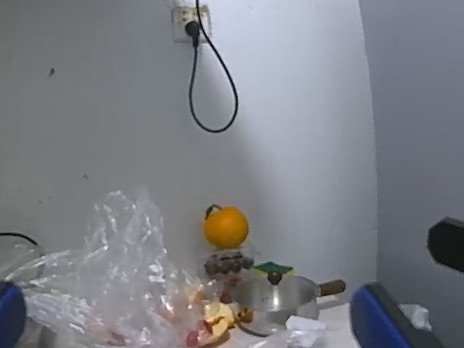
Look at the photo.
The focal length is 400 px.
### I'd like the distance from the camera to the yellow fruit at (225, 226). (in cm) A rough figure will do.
~82 cm

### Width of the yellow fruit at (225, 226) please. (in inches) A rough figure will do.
~4 in

